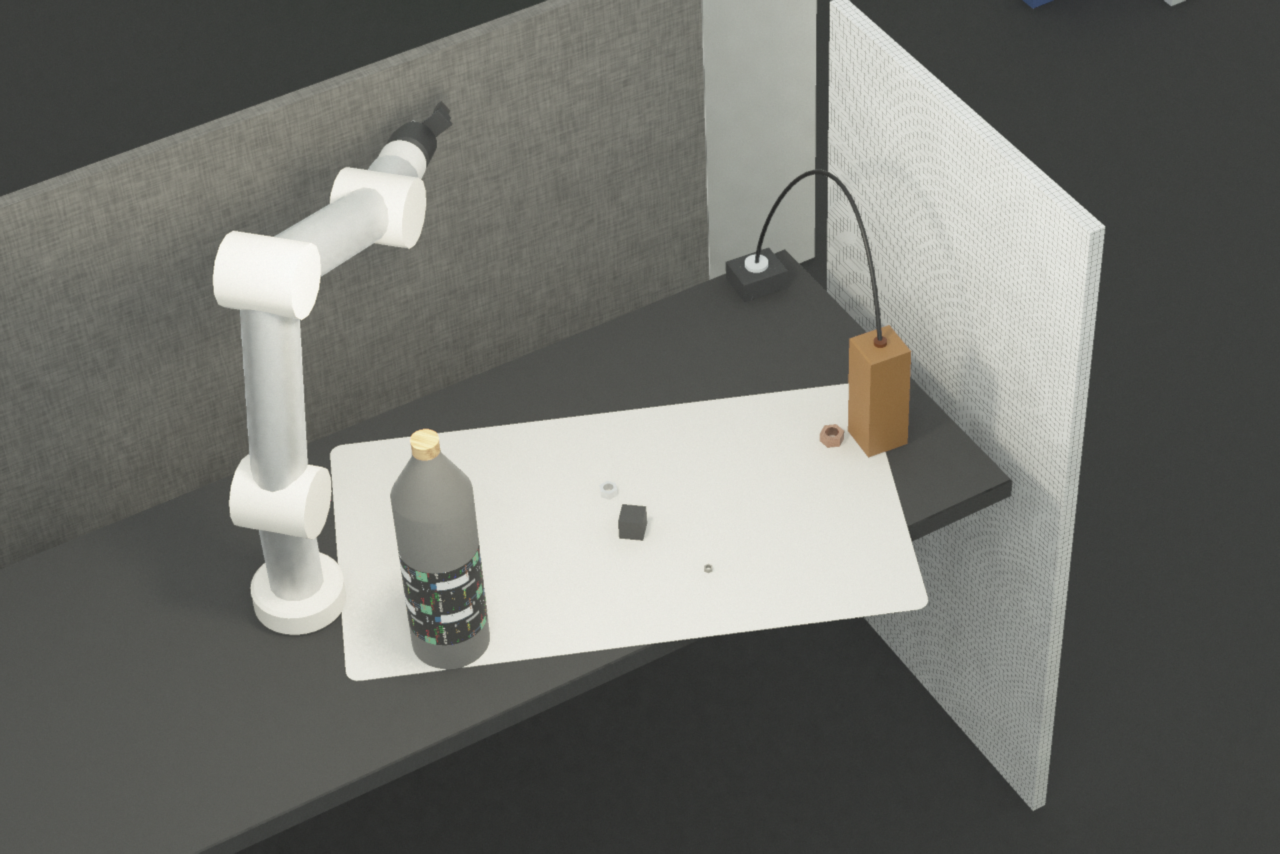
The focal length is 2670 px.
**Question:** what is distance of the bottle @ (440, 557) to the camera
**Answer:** 284 cm

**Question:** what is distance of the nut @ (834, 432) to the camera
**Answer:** 320 cm

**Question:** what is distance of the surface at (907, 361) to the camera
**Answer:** 309 cm

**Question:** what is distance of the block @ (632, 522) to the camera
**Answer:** 307 cm

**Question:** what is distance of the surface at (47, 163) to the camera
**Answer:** 473 cm

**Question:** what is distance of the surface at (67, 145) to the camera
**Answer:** 477 cm

